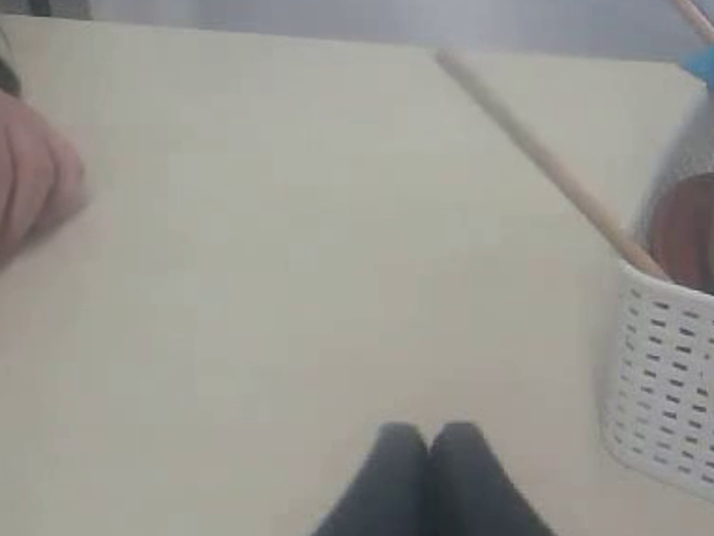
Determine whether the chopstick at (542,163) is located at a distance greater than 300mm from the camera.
yes
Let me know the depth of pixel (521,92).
627mm
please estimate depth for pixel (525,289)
452mm
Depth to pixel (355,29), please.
956mm
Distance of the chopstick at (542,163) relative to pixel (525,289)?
115mm
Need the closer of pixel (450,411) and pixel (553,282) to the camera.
pixel (450,411)
